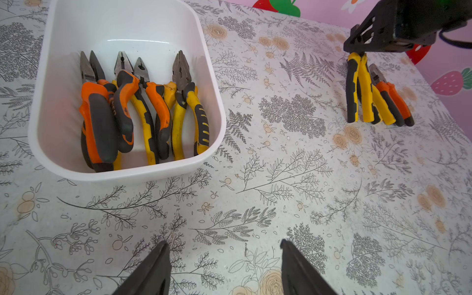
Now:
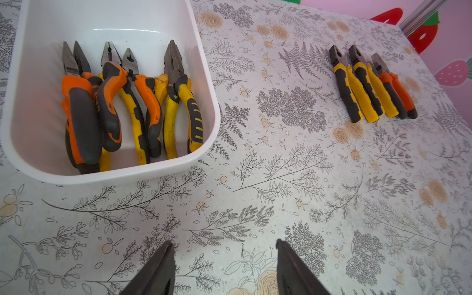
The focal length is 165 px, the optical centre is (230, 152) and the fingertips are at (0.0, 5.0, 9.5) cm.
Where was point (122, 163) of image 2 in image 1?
[133, 164]
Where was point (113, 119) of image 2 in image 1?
[128, 122]
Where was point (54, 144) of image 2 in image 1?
[72, 145]
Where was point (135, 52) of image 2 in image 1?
[145, 61]
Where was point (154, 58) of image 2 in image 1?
[163, 66]
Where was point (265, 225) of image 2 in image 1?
[267, 226]
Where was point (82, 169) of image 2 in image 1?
[97, 168]
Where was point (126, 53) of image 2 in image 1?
[137, 62]
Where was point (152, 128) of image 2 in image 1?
[163, 132]
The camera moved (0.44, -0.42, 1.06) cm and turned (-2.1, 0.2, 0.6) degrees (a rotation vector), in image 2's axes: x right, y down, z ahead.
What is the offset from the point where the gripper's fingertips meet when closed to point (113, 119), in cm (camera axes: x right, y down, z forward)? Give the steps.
In image 1: (128, 122)
Lens distortion: small
With the camera's turn undone = (128, 122) rotated by (2.1, -0.2, -0.6) degrees = (126, 117)
Disparity in x = 126 - 113 = 13 px
Pixels from centre = 126 - 230 = -104 px
Depth = (focal length · move right - pixels from centre · move ahead) / disparity = (165 · 0.44 - (-104) · 1.06) / 13 = (72.6 - (-110.24)) / 13 = 182.84 / 13 = 14.1 cm
Right of the camera ≈ -10.0 cm
Down from the camera ≈ -2.6 cm
Offset = (right, down, depth) - fingertips = (-10.0, -2.6, 14.1) - (0.0, 5.0, 9.5) = (-10.0, -7.6, 4.6) cm
Is that point where the fingertips would close? no
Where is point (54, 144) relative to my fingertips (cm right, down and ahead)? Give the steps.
In image 1: (72, 145)
Lens distortion: small
With the camera's turn undone = (72, 145) rotated by (2.1, -0.2, -0.6) degrees = (70, 141)
Disparity in x = 70 - 54 = 16 px
Pixels from centre = 70 - 230 = -160 px
Depth = (focal length · move right - pixels from centre · move ahead) / disparity = (165 · 0.44 - (-160) · 1.06) / 16 = (72.6 - (-169.6)) / 16 = 242.2 / 16 = 15.1 cm
Right of the camera = (x - centre x) · depth / focal length = (54 - 230) · 15.1 / 165 = -16.1 cm
Down from the camera = (y - centre y) · depth / focal length = (144 - 152) · 15.1 / 165 = -0.7 cm
Offset = (right, down, depth) - fingertips = (-16.1, -0.7, 15.1) - (0.0, 5.0, 9.5) = (-16.1, -5.7, 5.6) cm
Is that point where the fingertips would close? no
